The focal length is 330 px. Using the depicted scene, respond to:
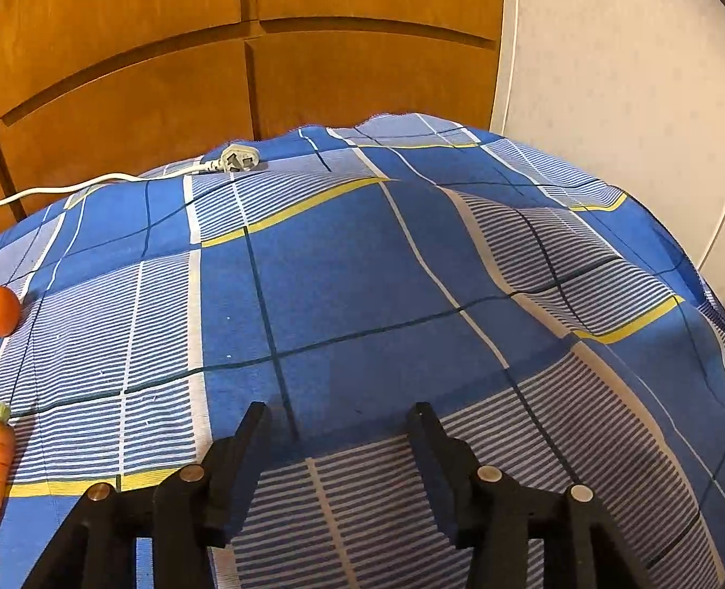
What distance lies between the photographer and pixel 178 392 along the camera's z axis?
123 millimetres

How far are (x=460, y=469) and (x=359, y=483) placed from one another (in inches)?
1.65

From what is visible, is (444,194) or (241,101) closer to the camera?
(444,194)

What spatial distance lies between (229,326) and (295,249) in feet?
0.227

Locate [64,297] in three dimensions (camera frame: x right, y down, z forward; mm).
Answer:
(-209, -4, 163)

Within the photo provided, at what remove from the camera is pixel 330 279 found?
18.1 centimetres

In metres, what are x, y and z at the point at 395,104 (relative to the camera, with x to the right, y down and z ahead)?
(0.052, -0.281, 0.430)

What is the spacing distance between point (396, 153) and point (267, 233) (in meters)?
0.195

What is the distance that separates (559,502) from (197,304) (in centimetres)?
18.0

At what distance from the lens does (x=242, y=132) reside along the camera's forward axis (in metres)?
0.374

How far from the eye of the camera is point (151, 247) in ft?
0.675

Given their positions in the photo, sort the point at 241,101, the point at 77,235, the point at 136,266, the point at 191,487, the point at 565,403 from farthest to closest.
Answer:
the point at 241,101
the point at 77,235
the point at 136,266
the point at 565,403
the point at 191,487

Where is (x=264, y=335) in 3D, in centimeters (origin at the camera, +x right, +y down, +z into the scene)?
(-4.6, 1.9, 15.0)

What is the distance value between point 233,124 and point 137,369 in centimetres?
34.9

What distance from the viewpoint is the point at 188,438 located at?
0.108m

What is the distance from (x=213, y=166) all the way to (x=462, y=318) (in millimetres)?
267

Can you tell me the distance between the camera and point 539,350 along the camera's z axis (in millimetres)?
145

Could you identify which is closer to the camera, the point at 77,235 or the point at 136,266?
the point at 136,266

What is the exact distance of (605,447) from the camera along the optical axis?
0.097 metres

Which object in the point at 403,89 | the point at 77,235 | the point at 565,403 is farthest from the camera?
the point at 403,89

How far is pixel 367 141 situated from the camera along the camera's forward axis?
0.366 metres

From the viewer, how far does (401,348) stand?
0.484ft

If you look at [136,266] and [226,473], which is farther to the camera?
[136,266]
